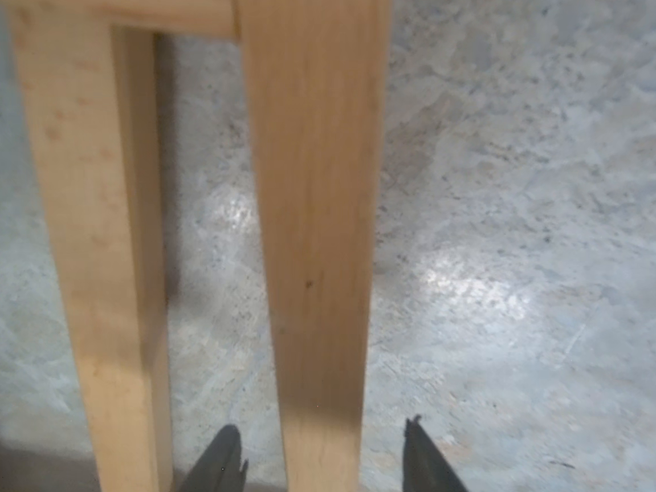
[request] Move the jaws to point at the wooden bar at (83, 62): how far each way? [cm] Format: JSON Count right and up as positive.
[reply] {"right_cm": -3.9, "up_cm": 8.1}
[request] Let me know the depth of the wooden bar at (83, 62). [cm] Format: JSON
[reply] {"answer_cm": 6.1}
